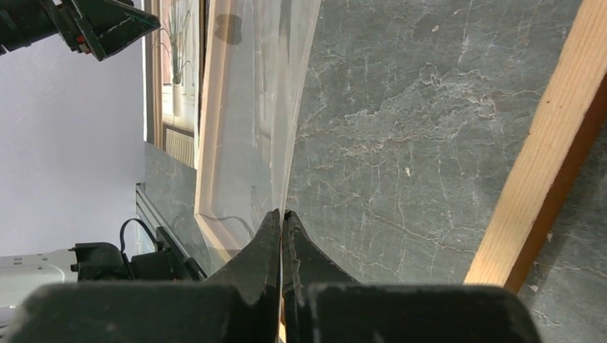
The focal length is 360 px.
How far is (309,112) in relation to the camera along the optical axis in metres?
0.273

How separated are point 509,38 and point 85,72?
761 millimetres

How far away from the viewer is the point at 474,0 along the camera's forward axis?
16.8 centimetres

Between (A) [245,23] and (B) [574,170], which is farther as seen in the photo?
(A) [245,23]

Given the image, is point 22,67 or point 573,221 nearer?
point 573,221

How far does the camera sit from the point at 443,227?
7.44 inches

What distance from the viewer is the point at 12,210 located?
689mm

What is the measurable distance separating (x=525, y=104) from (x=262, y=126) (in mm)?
226

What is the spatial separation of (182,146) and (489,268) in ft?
1.434

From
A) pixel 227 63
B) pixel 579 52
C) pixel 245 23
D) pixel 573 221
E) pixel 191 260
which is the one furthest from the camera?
pixel 191 260

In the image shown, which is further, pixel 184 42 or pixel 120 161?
pixel 120 161

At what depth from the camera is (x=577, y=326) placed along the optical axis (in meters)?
0.145

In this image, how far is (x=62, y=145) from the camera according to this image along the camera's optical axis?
70.9cm

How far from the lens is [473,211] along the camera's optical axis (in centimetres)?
17.5

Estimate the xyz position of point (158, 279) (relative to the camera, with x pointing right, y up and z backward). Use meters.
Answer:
(-0.219, -0.163, -0.530)

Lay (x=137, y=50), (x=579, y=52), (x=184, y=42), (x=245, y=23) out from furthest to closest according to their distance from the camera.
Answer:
(x=137, y=50), (x=184, y=42), (x=245, y=23), (x=579, y=52)

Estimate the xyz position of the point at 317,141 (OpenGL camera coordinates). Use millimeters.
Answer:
(10, 22, -267)

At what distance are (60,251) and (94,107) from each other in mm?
358

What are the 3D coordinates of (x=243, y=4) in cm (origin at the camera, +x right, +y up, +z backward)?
(-5.9, 16.1, -34.6)

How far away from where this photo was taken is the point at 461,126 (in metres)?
0.177

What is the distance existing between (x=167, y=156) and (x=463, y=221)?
0.509 meters

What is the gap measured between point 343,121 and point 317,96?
0.110 ft

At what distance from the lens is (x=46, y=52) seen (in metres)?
0.649
